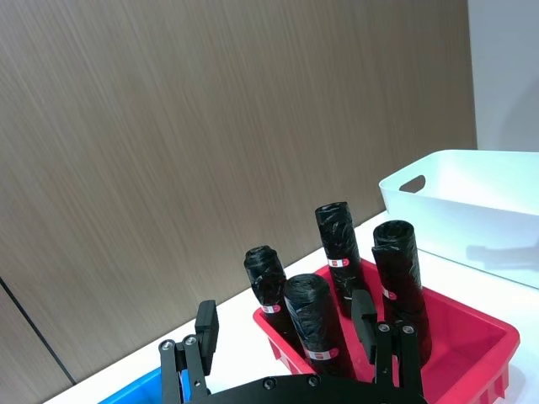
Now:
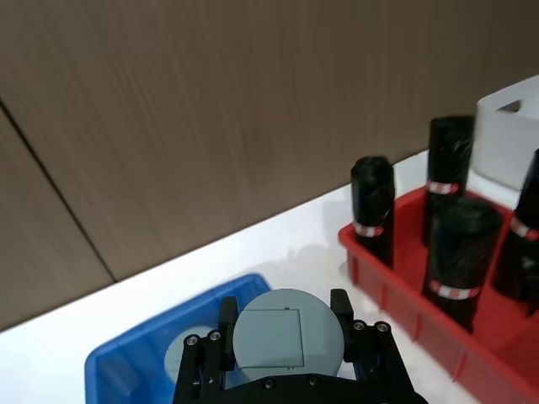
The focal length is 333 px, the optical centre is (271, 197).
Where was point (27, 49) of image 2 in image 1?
out of view
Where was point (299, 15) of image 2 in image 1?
[213, 140]
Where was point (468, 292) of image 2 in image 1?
[329, 353]
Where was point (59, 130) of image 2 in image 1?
[21, 254]
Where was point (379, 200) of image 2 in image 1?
[265, 283]
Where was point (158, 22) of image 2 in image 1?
[98, 164]
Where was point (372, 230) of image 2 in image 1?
[271, 308]
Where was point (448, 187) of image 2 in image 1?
[340, 262]
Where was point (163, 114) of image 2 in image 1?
[108, 230]
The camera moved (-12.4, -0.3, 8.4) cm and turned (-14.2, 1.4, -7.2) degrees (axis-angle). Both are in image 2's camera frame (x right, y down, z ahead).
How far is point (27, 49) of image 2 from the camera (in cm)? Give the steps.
Match in image 1: out of view, so can't triangulate
Depth ~ 32.3 cm
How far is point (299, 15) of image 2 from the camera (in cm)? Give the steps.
Match in image 1: (213, 140)
Lens distortion: small
Corrected for the turn = (213, 140) rotated by (14.2, -1.4, 7.2) degrees = (213, 41)
Parallax in x = 213 - 299 = -86 px
Pixels from centre = 213 - 271 = -58 px
Depth = (focal length * move right - pixels from centre * move ahead) / parallax = (333 * (-12.4) - (-58) * 8.4) / (-86) = (-4129.2 - (-487.2)) / (-86) = -3642 / (-86) = 42.3 cm
